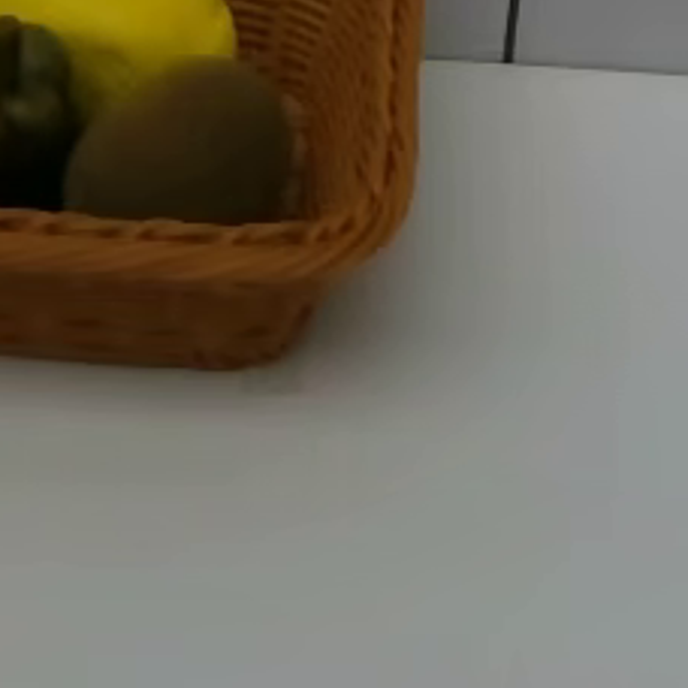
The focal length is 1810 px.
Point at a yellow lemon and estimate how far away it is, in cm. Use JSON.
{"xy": [131, 10], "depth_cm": 59.6}
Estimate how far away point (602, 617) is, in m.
0.527
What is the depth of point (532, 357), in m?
0.607
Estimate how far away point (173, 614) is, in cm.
52.0
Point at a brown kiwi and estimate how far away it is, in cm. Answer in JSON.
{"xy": [200, 149], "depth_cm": 55.7}
